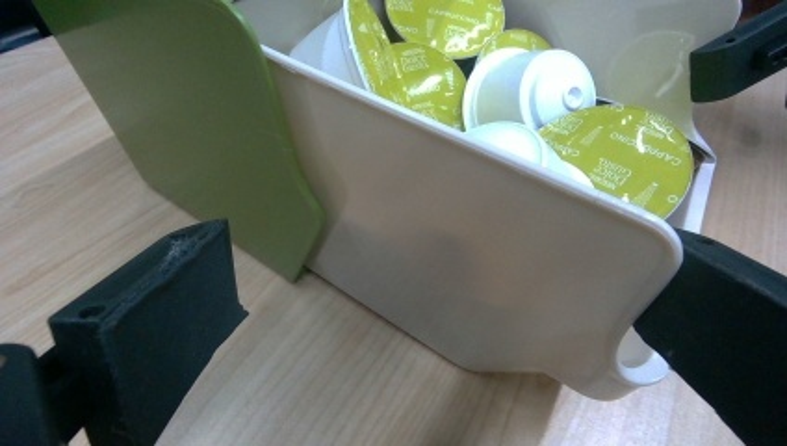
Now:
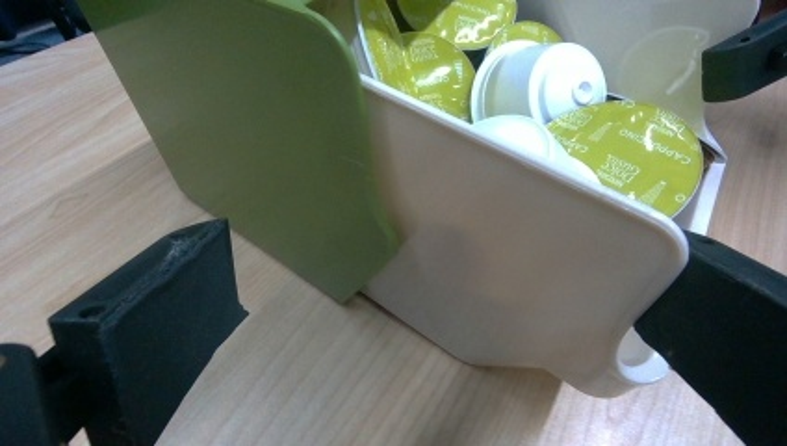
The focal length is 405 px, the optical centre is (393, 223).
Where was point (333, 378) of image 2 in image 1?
[279, 349]
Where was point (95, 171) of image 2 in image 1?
[61, 163]
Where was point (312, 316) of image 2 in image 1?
[264, 294]
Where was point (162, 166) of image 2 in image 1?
[127, 158]
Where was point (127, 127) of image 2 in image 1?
[93, 121]
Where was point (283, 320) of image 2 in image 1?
hidden
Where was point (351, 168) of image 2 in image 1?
[272, 141]
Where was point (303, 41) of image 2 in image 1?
[215, 23]
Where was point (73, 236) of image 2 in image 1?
[36, 224]
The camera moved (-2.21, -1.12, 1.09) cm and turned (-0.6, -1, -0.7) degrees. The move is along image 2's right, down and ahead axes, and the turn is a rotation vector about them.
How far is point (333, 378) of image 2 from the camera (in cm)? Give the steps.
In image 1: (279, 349)
Lens distortion: small
With the camera's turn undone = (279, 349) rotated by (0.6, 1, 0.7) degrees = (285, 342)
Disparity in x = 285 − 333 = -48 px
Pixels from centre = 285 − 393 = -108 px
Depth = (focal length × move right − pixels from centre × move ahead) / disparity = (405 × (-2.21) − (-108) × 1.09) / (-48) = (-895.05 − (-117.72)) / (-48) = -777.33 / (-48) = 16.2 cm
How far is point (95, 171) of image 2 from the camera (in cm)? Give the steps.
In image 1: (61, 163)
Lens distortion: small
With the camera's turn undone = (61, 163) rotated by (0.6, 1, 0.7) degrees = (73, 156)
Disparity in x = 73 − 95 = -22 px
Pixels from centre = 73 − 393 = -320 px
Depth = (focal length × move right − pixels from centre × move ahead) / disparity = (405 × (-2.21) − (-320) × 1.09) / (-22) = (-895.05 − (-348.8)) / (-22) = -546.25 / (-22) = 24.8 cm
